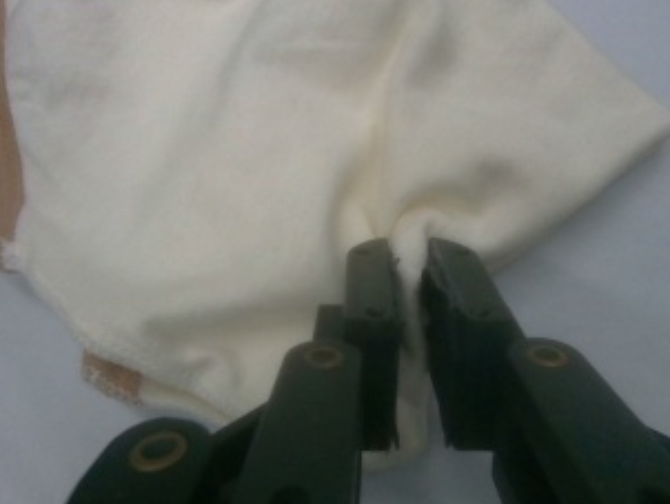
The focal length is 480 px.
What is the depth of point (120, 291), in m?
0.102
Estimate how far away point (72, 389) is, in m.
0.126
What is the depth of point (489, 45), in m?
0.109
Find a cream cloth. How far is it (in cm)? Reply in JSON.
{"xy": [267, 121], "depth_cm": 11.2}
